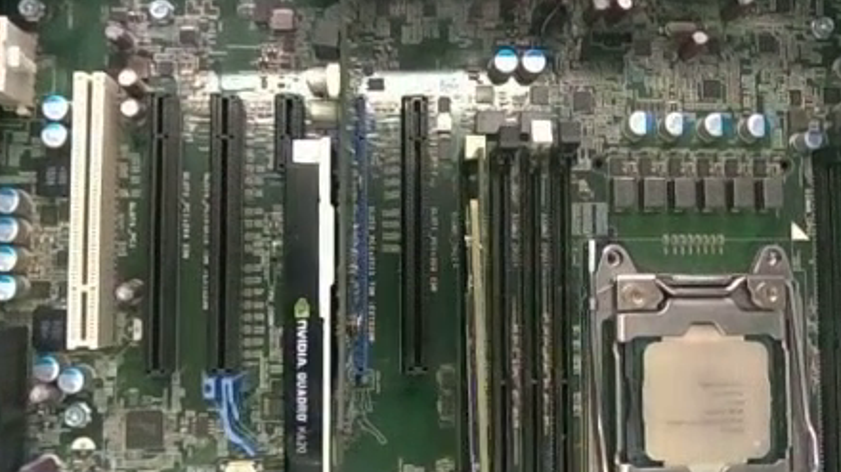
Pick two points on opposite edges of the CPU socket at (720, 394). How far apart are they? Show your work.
Real size ~ 7.6 cm
Opposite edges: (588, 401), (808, 391)
Size in the image = sqrt((808 - 588)**2 + (401 - 391)**2) = 220 px
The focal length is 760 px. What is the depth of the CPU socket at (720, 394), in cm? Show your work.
Depth = focal length * real size / size in the image = 760 * 7.6 / 220 = 26.3 cm
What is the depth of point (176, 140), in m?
0.244
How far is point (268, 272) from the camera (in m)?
0.247
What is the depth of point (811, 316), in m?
0.261
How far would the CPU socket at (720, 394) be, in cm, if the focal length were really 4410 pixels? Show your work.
Depth = focal length * real size / size in the image = 4410 * 7.6 / 220 = 152.3 cm
